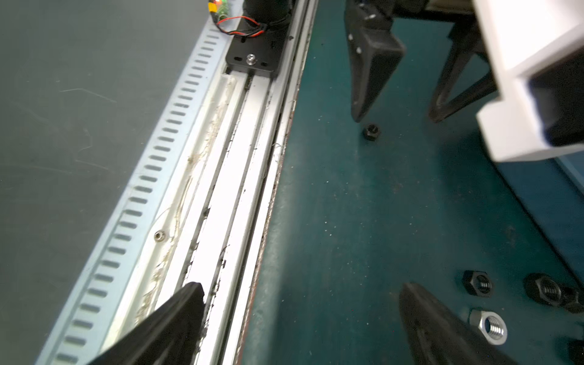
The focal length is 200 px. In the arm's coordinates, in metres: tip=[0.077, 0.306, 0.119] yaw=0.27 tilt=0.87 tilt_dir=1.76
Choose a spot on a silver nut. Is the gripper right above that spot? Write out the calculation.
Silver nut: at (487, 321)
Going straight down, the gripper lands at: (287, 283)
Offset right in the image ~ 0.192 m
Offset up in the image ~ -0.030 m
Image right, in the arm's axes = (cos(yaw), sin(yaw)) = (cos(0.27), sin(0.27)) = (0.964, 0.267)
Image up, in the arm's axes = (-sin(yaw), cos(yaw)) = (-0.267, 0.964)
Move = offset right * image right + offset up * image up = 0.192 * (0.964, 0.267) + (-0.030) * (-0.267, 0.964) = (0.193, 0.022) m
Target = tip + move = (0.077, 0.306) + (0.193, 0.022) = (0.270, 0.328) m
Distance to move = sqrt(0.193**2 + 0.022**2) = 0.194 m
Lined up (within 0.02 m)? 0.194 >= 0.02, so no
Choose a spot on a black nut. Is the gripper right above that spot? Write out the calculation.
Black nut: at (477, 283)
Going straight down, the gripper lands at: (287, 283)
Offset right in the image ~ 0.185 m
Offset up in the image ~ 0.001 m
Image right, in the arm's axes = (cos(yaw), sin(yaw)) = (cos(0.27), sin(0.27)) = (0.964, 0.267)
Image up, in the arm's axes = (-sin(yaw), cos(yaw)) = (-0.267, 0.964)
Move = offset right * image right + offset up * image up = 0.185 * (0.964, 0.267) + 0.001 * (-0.267, 0.964) = (0.178, 0.050) m
Target = tip + move = (0.077, 0.306) + (0.178, 0.050) = (0.255, 0.356) m
Distance to move = sqrt(0.178**2 + 0.050**2) = 0.185 m
Lined up (within 0.02 m)? 0.185 >= 0.02, so no
